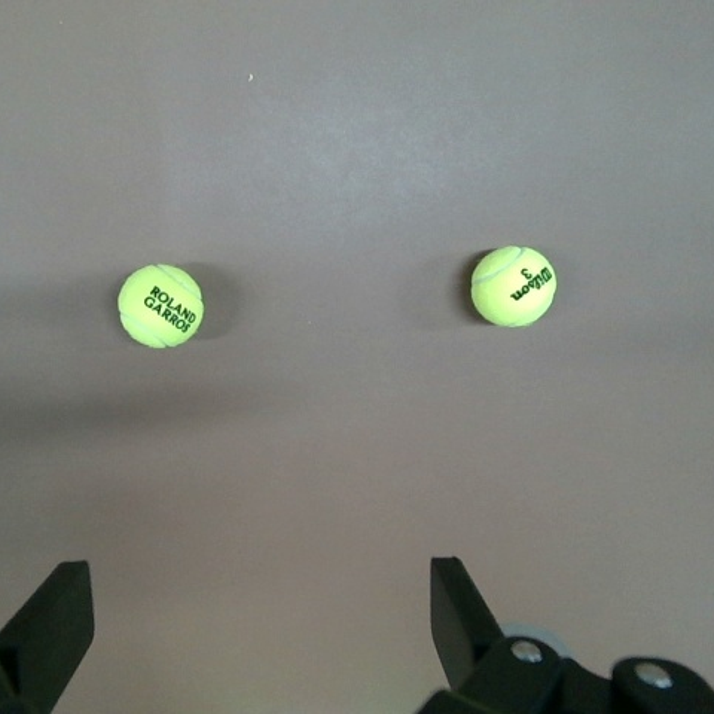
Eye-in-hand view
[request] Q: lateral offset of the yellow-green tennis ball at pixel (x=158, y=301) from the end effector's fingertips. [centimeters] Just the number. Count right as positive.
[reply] -9.5
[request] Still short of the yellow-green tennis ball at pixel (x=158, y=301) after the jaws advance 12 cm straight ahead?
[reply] Yes
